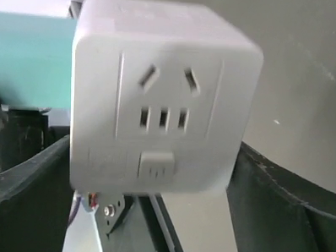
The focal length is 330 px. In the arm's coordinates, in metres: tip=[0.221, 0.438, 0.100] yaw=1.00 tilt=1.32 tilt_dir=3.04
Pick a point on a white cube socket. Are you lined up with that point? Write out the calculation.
White cube socket: at (154, 95)
Where the gripper would land if lowered straight down: (150, 141)
Gap right in the image ≈ 0.044 m
Gap up in the image ≈ 0.013 m
Image right, in the arm's axes = (cos(yaw), sin(yaw)) = (cos(1.00), sin(1.00)) = (0.540, 0.841)
Image up, in the arm's axes = (-sin(yaw), cos(yaw)) = (-0.841, 0.540)
Move = gap right · image right + gap up · image up = 0.044 · (0.540, 0.841) + 0.013 · (-0.841, 0.540) = (0.013, 0.044) m
Goal = tip + move = (0.221, 0.438) + (0.013, 0.044) = (0.234, 0.482) m
Length of the move = √(0.013² + 0.044²) = 0.046 m
Lined up (within 0.02 m)? 0.046 ≥ 0.02, so no
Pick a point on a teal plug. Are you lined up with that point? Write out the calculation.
Teal plug: at (8, 69)
Where the gripper would land if lowered straight down: (150, 141)
Gap right in the image ≈ 0.018 m (measured parallel to the ground, though from here the point appears left of the landing spot)
Gap up in the image ≈ 0.021 m
Image right, in the arm's axes = (cos(yaw), sin(yaw)) = (cos(1.00), sin(1.00)) = (0.540, 0.841)
Image up, in the arm's axes = (-sin(yaw), cos(yaw)) = (-0.841, 0.540)
Move = gap right · image right + gap up · image up = 0.018 · (0.540, 0.841) + 0.021 · (-0.841, 0.540) = (-0.008, 0.026) m
Goal = tip + move = (0.221, 0.438) + (-0.008, 0.026) = (0.213, 0.464) m
Length of the move = √((-0.008)² + 0.026²) = 0.027 m
Lined up (within 0.02 m)? 0.027 ≥ 0.02, so no
